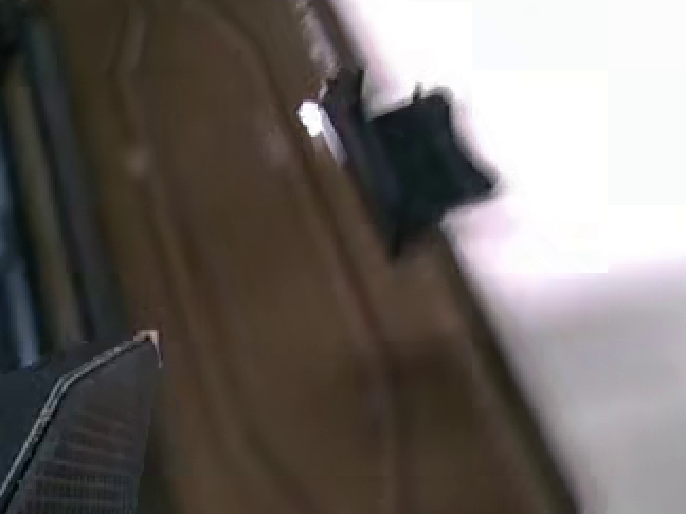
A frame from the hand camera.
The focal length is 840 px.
The spot at pixel (x=257, y=149) sits 20.7 cm from the camera.
Between the spot at pixel (x=244, y=20) and the spot at pixel (x=488, y=233), the one lying at greater depth is the spot at pixel (x=244, y=20).
From where the picture was taken, the spot at pixel (x=464, y=233) is about 19.9 cm away.
In camera coordinates, the spot at pixel (x=337, y=333) has a depth of 17.8 cm.
The z-distance from the camera to the spot at pixel (x=346, y=68) is 22.5 cm.
The spot at pixel (x=193, y=297) sits 18.1 cm from the camera.
